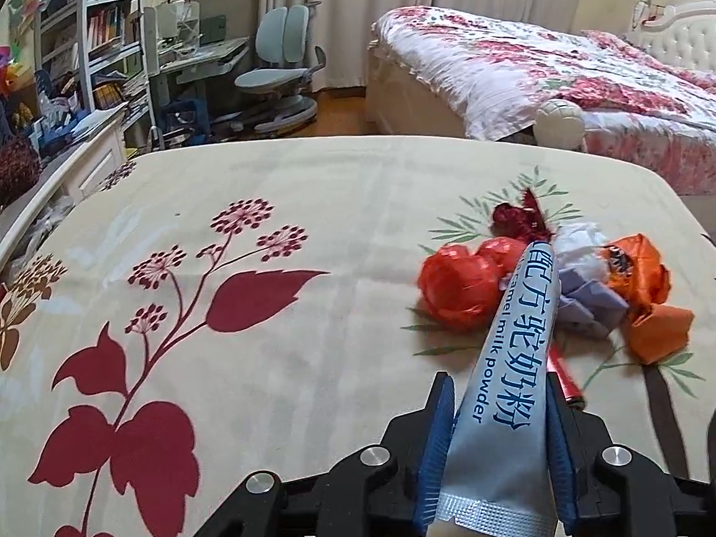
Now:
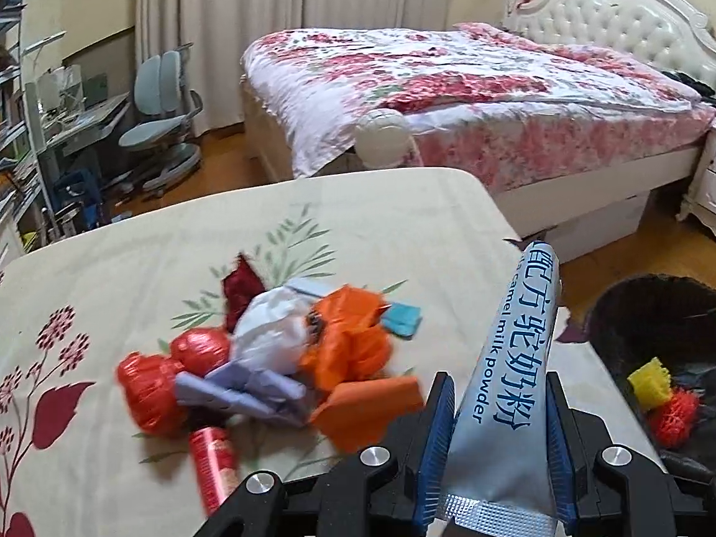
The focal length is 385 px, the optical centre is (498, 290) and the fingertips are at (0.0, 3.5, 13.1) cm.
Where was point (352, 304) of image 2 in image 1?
[649, 249]
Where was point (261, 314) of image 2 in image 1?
[584, 238]
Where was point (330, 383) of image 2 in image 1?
[649, 301]
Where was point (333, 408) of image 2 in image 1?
[655, 318]
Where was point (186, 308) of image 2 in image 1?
[443, 225]
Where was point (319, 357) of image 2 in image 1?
[632, 281]
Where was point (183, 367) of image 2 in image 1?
[501, 267]
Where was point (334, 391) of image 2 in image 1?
[654, 307]
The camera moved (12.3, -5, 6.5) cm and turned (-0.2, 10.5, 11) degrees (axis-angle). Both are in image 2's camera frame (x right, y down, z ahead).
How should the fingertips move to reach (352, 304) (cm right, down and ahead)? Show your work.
In image 1: (649, 249)
Lens distortion: too large to triangulate
Depth by eye ≈ 18.9 cm
Right of the camera ≈ -7.5 cm
Down from the camera ≈ 0.7 cm
From the fingertips = (right, down, depth) − fingertips = (-7.5, 0.7, 18.9) − (0.0, 3.5, 13.1) = (-7.5, -2.8, 5.8) cm
Would closing now pinch that exact spot? no
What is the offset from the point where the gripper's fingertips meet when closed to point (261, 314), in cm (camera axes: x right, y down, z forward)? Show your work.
In image 1: (584, 238)
Lens distortion: too large to triangulate
Depth by eye ≈ 16.8 cm
Right of the camera ≈ -12.0 cm
Down from the camera ≈ 1.2 cm
From the fingertips = (right, down, depth) − fingertips = (-12.0, 1.2, 16.8) − (0.0, 3.5, 13.1) = (-12.0, -2.3, 3.7) cm
Would closing now pinch that exact spot? no
